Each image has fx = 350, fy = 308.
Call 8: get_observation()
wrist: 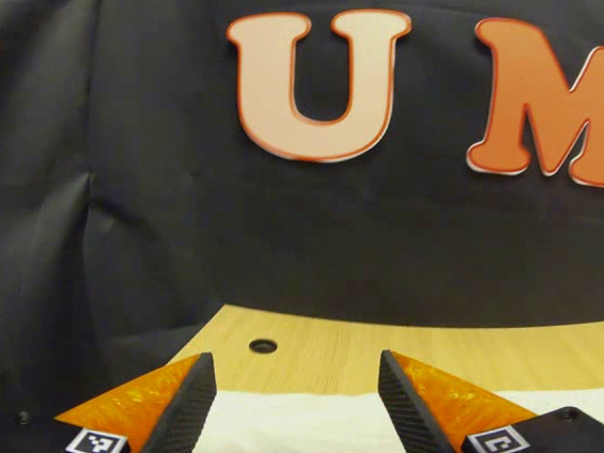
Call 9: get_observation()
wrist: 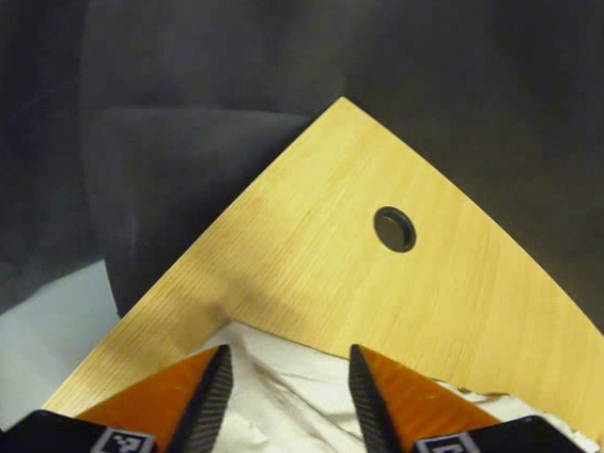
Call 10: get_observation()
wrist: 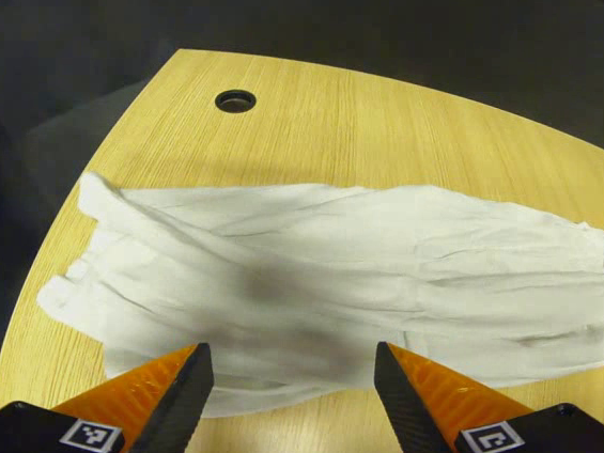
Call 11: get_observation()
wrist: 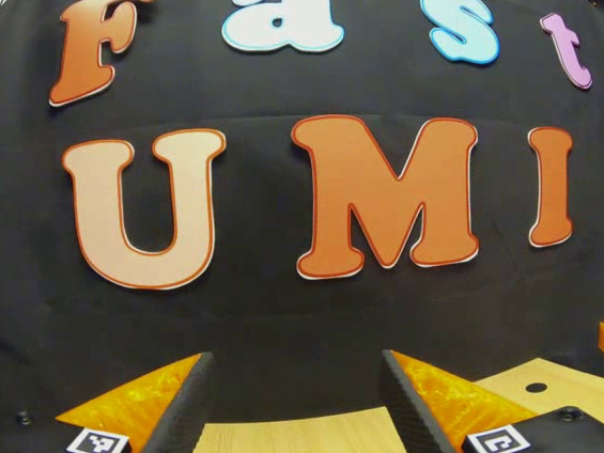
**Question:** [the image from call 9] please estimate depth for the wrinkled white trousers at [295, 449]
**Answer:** 195mm

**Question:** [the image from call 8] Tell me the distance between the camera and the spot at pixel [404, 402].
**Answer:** 109mm

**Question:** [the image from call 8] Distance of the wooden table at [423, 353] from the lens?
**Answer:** 596mm

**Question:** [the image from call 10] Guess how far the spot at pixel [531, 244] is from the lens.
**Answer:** 343mm

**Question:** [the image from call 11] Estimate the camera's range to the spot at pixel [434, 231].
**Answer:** 582mm

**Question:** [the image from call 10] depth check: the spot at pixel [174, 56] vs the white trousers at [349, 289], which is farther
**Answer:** The spot at pixel [174, 56]

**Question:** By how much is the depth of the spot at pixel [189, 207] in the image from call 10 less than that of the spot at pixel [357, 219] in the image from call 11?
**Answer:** 264mm

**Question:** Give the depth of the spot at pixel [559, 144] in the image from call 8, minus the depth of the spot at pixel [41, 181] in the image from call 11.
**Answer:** -87mm

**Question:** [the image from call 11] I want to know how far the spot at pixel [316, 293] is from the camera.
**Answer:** 608mm

